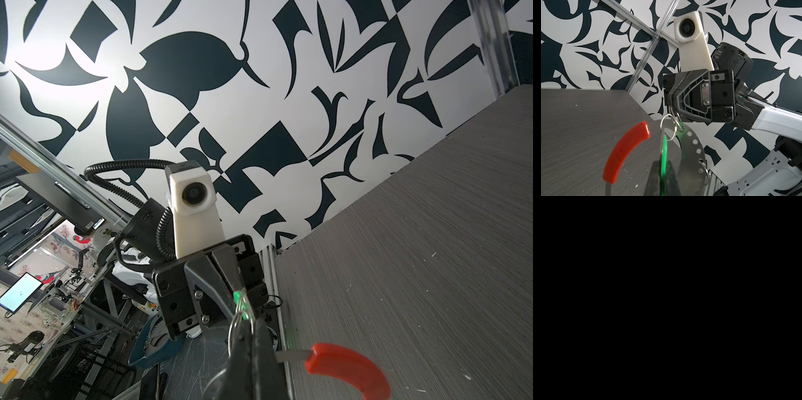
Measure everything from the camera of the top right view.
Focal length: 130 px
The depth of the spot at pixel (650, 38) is 0.862 m.
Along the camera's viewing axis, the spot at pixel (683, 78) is 0.162 m out.
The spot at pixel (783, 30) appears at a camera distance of 0.637 m.
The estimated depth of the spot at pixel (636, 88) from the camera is 0.968 m.
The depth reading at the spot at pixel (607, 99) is 0.708 m.
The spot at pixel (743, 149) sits 0.712 m from the camera.
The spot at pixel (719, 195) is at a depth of 0.448 m.
